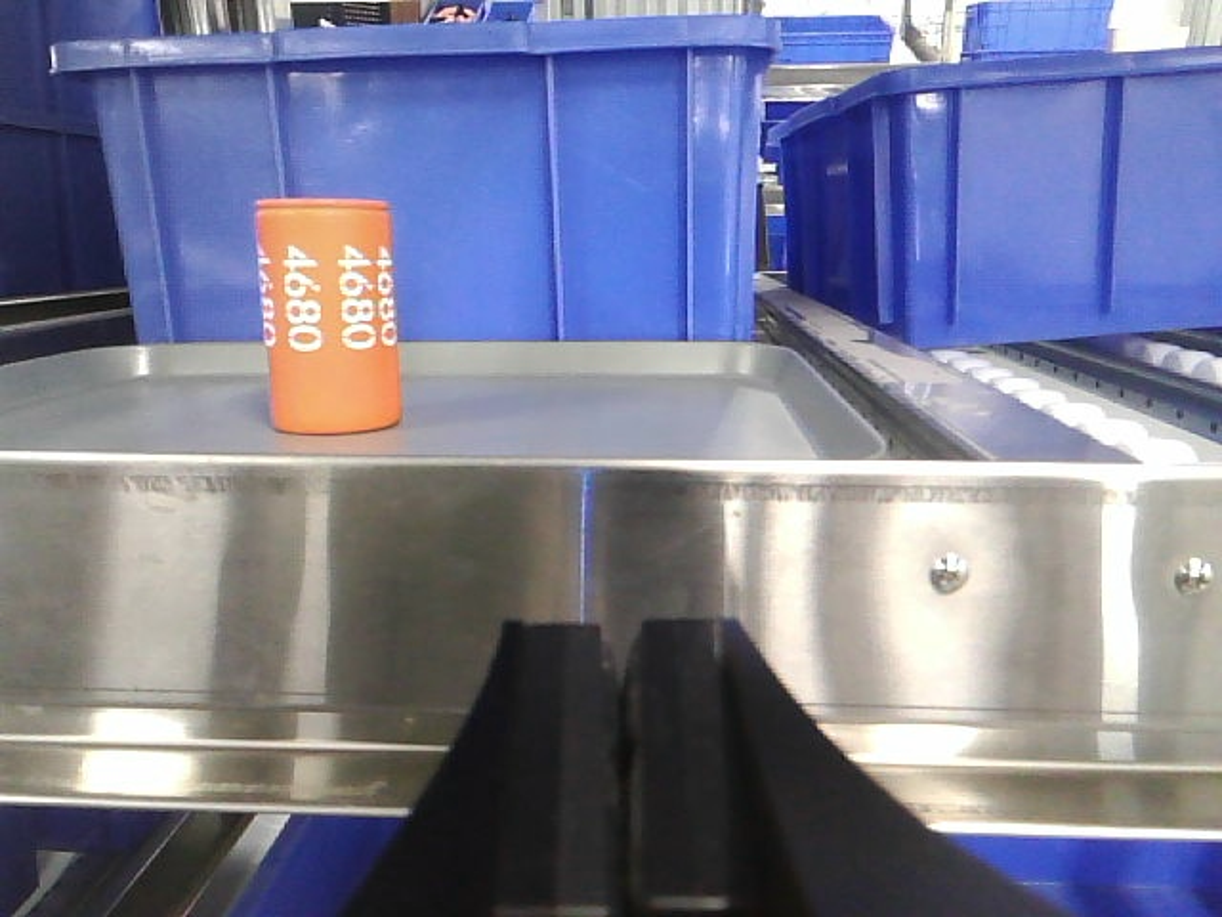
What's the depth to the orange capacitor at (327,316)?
327 mm
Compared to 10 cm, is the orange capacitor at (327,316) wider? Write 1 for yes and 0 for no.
0
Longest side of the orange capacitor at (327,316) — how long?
82 mm
